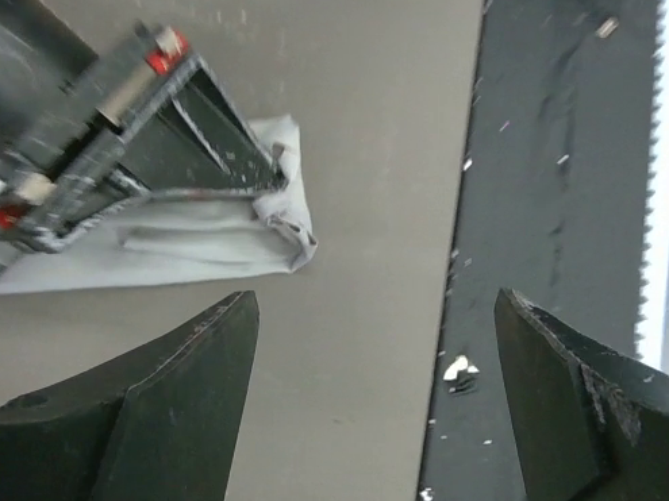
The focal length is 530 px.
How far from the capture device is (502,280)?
296 millimetres

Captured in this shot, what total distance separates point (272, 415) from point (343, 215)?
4.55 inches

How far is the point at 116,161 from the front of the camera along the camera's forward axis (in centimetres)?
20.8

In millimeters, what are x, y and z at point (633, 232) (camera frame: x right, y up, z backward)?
(176, 10, -298)

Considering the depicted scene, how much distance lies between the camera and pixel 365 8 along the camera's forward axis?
1.029 feet

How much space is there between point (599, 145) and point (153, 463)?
30.4 cm

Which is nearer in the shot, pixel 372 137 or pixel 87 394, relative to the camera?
pixel 87 394

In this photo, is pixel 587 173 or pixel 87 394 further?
pixel 587 173

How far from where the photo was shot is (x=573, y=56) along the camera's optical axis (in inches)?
12.23

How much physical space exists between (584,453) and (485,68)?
0.28m

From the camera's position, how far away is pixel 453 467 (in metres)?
0.29

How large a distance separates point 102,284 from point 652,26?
0.36 m

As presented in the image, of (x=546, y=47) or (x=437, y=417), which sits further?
(x=546, y=47)

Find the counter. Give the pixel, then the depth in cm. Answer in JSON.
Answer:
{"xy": [364, 74], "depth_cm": 30.9}

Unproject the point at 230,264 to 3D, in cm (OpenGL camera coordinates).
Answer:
(-5.7, -0.7, -29.5)

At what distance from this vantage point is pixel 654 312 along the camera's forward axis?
0.29 metres

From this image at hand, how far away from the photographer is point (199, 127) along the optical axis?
0.24 m

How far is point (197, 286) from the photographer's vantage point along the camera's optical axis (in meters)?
0.29
